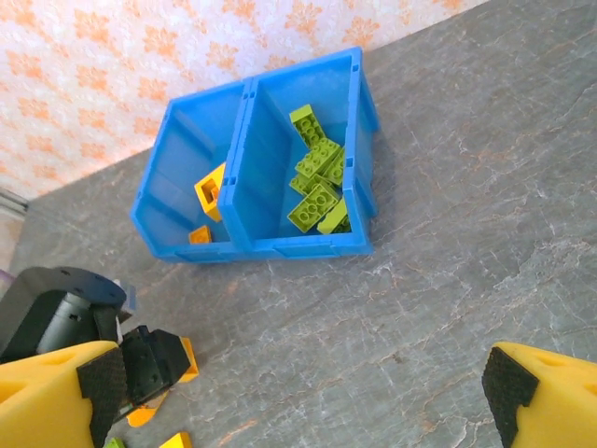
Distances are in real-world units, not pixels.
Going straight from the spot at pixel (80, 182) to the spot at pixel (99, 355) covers 828 mm.
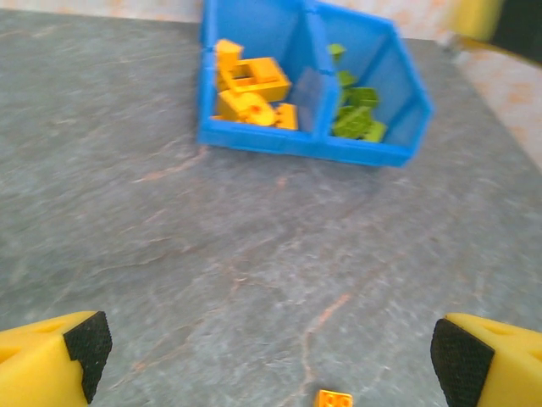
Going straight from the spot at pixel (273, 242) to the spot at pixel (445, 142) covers 412 mm.
